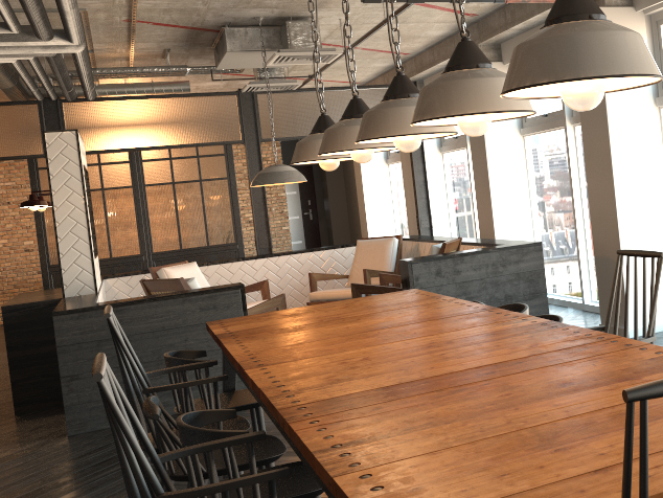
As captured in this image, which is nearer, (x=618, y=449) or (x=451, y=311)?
(x=618, y=449)

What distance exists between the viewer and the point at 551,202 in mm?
9011

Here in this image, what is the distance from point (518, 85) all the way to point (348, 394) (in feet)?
4.13

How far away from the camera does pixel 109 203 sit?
11.6m

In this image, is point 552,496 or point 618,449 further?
point 618,449

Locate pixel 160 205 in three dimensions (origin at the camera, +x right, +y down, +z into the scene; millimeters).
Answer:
(-1991, -549, 11750)

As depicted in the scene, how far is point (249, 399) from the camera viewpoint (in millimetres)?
4489

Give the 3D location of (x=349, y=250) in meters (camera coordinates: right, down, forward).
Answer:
(0.23, 0.02, 10.37)

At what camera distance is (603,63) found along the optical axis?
1.65 meters

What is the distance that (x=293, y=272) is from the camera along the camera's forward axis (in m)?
10.3

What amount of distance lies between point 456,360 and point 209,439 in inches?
30.6

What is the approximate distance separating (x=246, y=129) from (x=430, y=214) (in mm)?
2437

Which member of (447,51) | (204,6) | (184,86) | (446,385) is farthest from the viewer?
(184,86)

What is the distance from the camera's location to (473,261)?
7.04 meters

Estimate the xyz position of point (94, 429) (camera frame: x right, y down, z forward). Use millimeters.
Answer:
(-1478, 1183, 6541)

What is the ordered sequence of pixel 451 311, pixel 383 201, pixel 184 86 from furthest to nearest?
pixel 383 201
pixel 184 86
pixel 451 311

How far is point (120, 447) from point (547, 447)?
107 cm

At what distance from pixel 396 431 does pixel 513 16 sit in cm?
689

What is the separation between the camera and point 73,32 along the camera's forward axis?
6745 mm

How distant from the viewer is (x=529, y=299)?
715 centimetres

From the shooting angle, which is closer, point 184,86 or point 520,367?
point 520,367

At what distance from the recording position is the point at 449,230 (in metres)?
12.3

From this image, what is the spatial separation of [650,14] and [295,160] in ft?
12.6
